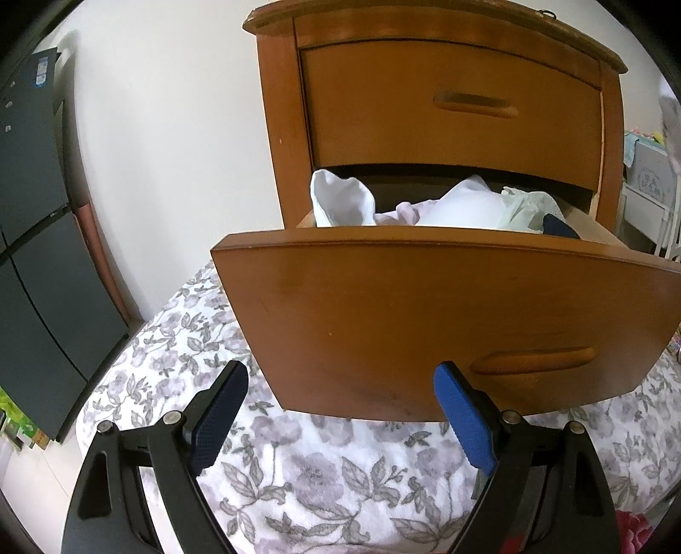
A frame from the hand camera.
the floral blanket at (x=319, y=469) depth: 0.25 m
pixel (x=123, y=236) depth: 0.91 m
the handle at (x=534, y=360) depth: 0.12 m
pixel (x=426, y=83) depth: 0.20 m
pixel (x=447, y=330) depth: 0.12 m
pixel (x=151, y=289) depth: 1.08 m
